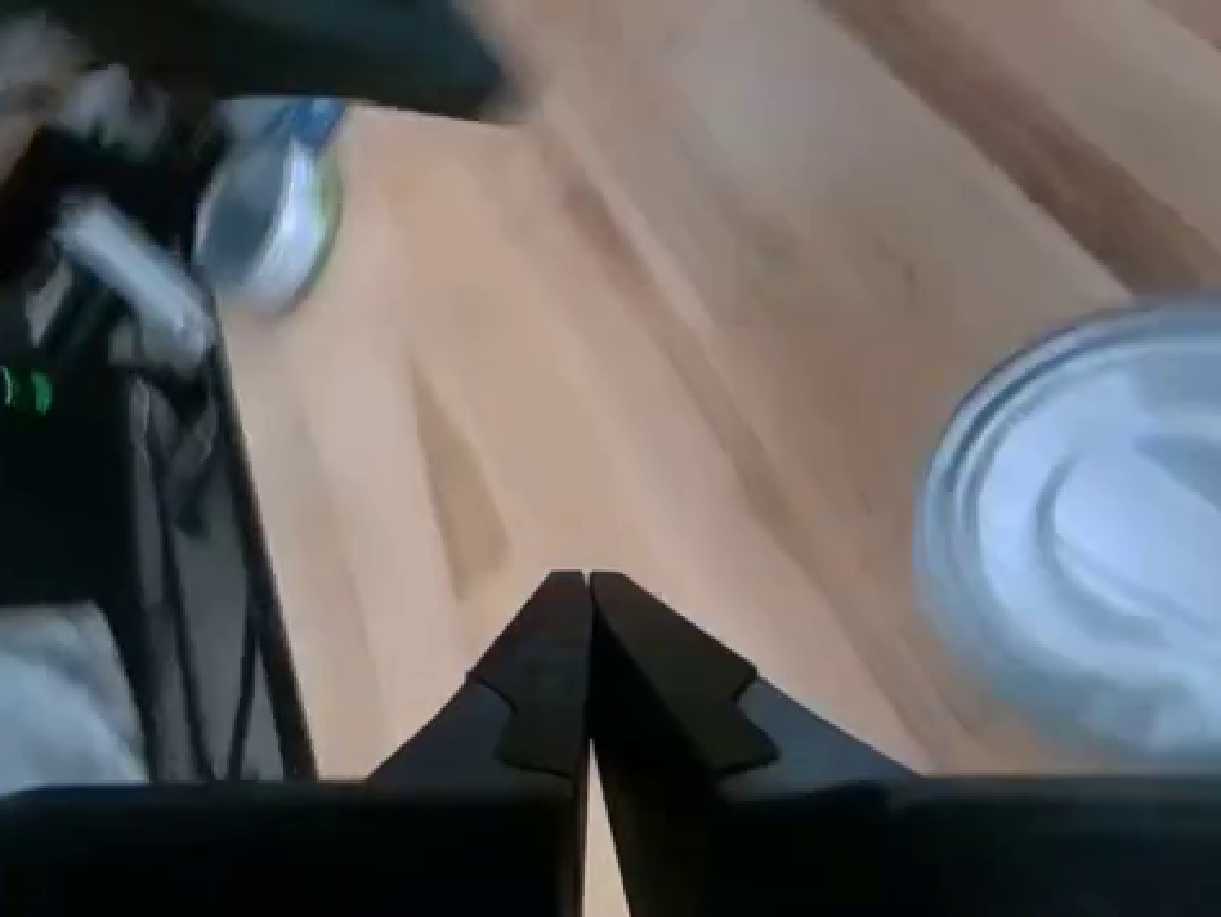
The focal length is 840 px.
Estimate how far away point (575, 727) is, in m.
0.066
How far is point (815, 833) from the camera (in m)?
0.044
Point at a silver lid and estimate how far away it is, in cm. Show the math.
Pixel: (1121, 516)
Edge pixels: (1120, 315), (1120, 743)
Apparent span = 743 − 315 = 428 px
True span ≈ 8.8 cm
Distance = focal length × true span ÷ apparent span = 840 × 8.8 ÷ 428 = 17.3 cm
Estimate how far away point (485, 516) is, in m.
0.303
